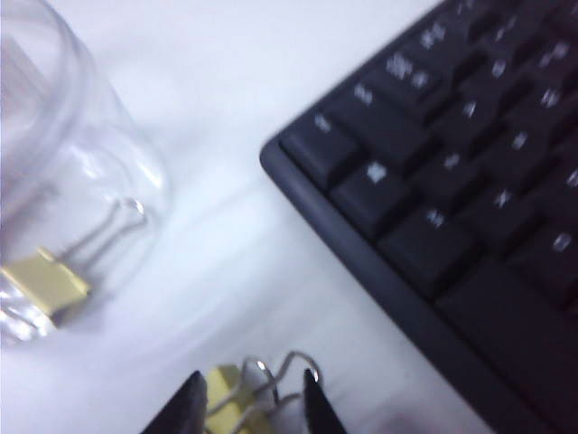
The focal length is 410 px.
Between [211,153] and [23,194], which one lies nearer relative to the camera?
[23,194]

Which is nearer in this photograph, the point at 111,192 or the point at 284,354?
the point at 284,354

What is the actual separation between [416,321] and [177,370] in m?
0.08

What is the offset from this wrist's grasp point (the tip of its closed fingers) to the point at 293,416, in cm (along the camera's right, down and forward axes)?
(0.9, 2.3, 2.8)

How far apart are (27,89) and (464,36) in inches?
7.62

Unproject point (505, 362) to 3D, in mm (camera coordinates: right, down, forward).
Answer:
(55, 38, 108)

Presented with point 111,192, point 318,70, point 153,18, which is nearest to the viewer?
point 111,192

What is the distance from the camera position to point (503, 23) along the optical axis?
6.04 inches

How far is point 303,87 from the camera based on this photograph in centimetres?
19.0

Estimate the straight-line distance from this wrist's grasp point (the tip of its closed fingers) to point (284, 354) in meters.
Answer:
0.04

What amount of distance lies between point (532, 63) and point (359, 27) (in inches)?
3.57

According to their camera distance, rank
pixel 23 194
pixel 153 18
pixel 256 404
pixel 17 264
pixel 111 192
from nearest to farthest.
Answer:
1. pixel 23 194
2. pixel 256 404
3. pixel 17 264
4. pixel 111 192
5. pixel 153 18

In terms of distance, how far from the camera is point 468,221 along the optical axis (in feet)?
0.41

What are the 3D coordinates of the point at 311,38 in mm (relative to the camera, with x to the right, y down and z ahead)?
(8, -88, 206)

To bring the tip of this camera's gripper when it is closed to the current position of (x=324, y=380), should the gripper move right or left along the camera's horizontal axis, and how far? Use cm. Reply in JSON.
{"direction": "right", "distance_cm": 1.8}

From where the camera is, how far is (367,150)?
0.14m

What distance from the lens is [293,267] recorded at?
14.7cm

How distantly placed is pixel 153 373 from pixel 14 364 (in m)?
0.05

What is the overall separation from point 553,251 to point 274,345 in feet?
0.29

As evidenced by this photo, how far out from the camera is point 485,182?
128 millimetres

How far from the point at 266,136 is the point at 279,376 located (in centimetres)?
9.7

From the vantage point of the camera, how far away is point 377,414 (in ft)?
0.40

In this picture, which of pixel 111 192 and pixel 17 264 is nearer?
pixel 17 264

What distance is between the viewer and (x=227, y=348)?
13.5cm

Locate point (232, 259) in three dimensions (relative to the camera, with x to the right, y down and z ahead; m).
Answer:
(-0.023, 0.016, 0.150)

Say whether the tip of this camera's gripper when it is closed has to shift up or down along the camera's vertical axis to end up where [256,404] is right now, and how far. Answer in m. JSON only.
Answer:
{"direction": "down", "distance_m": 0.019}

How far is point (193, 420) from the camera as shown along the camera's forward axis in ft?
0.27
